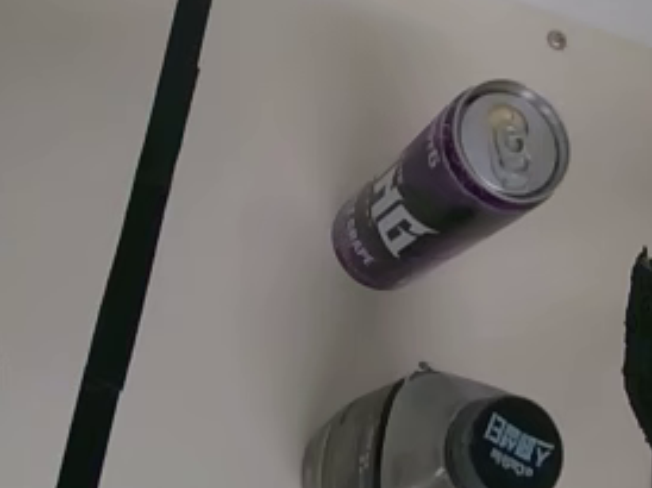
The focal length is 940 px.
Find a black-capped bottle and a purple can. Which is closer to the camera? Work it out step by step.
Black-capped bottle: pixel (439, 458), depth ≈ 34.1 cm
Purple can: pixel (486, 160), depth ≈ 38.0 cm
Comparison: 34.1 < 38.0
Closer to the camera: black-capped bottle
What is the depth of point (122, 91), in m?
0.49
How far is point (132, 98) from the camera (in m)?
0.49
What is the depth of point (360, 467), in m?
0.38
